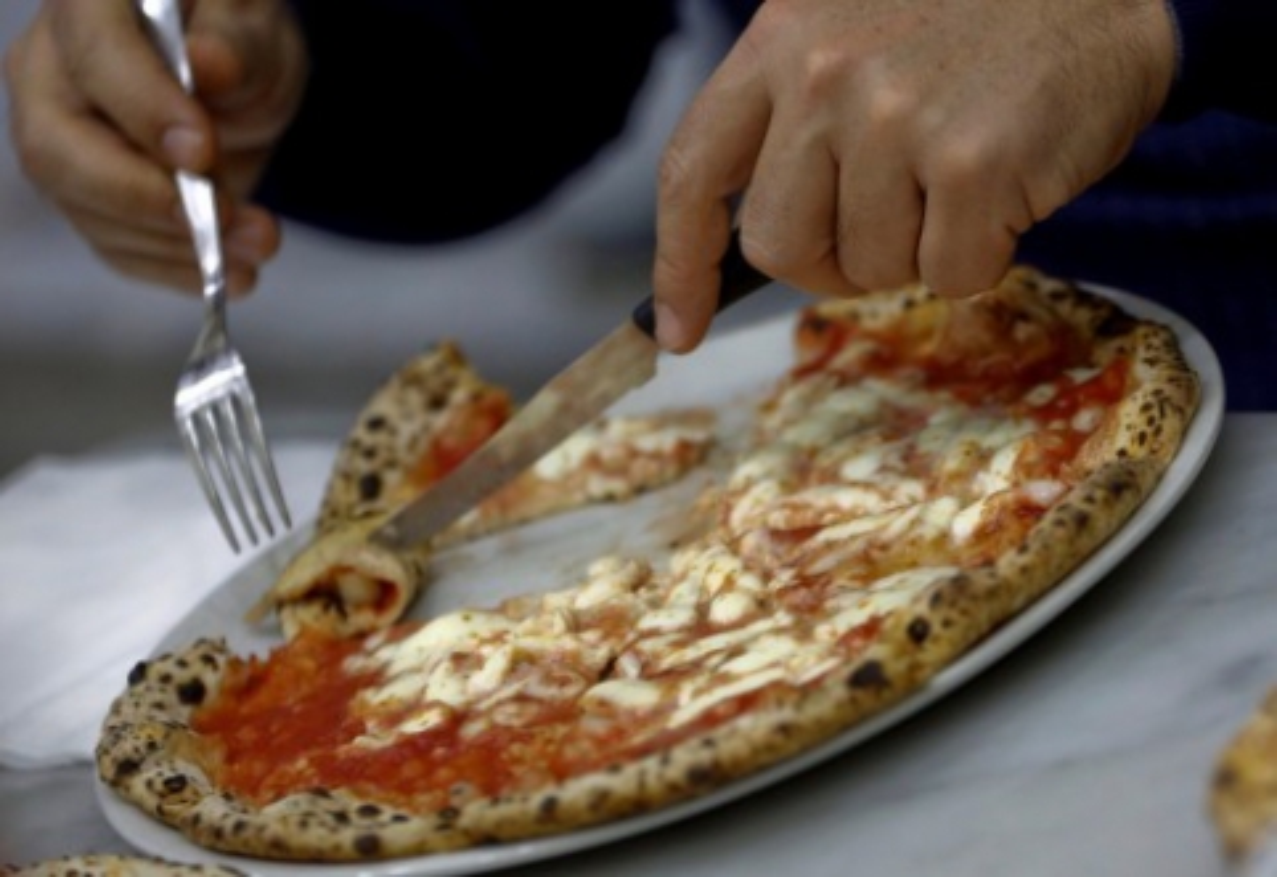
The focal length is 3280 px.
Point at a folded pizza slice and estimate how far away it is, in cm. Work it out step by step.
Location: (435, 449)
Endpoints: (250, 613), (711, 412)
Apparent span = √((711 − 250)² + (613 − 412)²) = 503 px
Physical span ≈ 14.3 cm
Distance = focal length × physical span / apparent span = 3280 × 14.3 / 503 = 93.2 cm
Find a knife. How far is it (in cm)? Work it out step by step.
Location: (557, 412)
Endpoints: (382, 544), (748, 263)
Apparent span = √((748 − 382)² + (544 − 263)²) = 461 px
Physical span ≈ 12.4 cm
Distance = focal length × physical span / apparent span = 3280 × 12.4 / 461 = 88.2 cm
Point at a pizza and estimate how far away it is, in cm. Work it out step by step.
Location: (703, 626)
Endpoints: (186, 833), (1188, 372)
Apparent span = √((1188 − 186)² + (833 − 372)²) = 1103 px
Physical span ≈ 26.8 cm
Distance = focal length × physical span / apparent span = 3280 × 26.8 / 1103 = 79.7 cm
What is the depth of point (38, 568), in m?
1.019
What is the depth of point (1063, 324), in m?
0.899
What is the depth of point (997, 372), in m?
0.903
